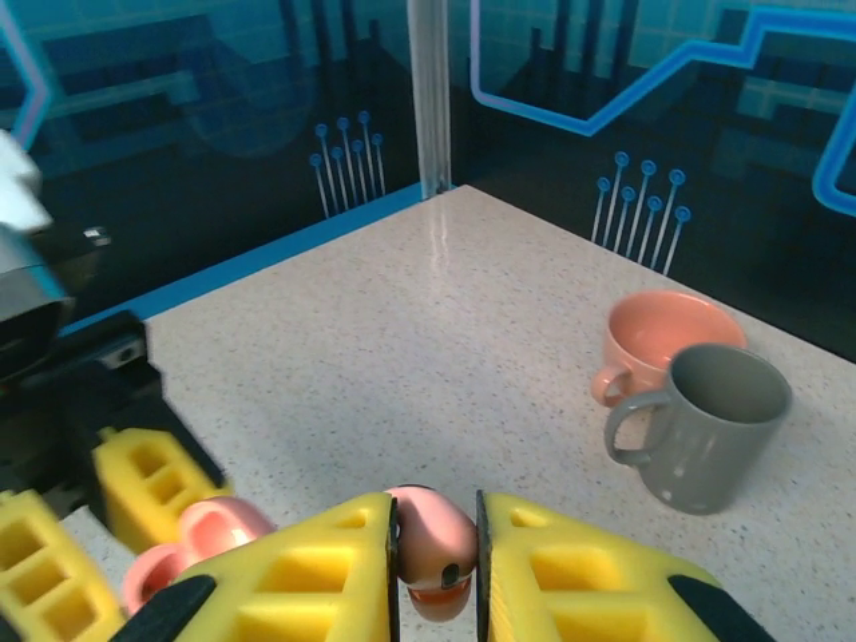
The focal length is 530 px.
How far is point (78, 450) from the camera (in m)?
0.167
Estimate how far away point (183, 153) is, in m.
0.659
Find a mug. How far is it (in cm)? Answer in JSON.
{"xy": [724, 401], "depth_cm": 38.9}
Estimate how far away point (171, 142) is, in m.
0.644
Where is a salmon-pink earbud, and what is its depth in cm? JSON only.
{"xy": [438, 542], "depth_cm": 8.2}
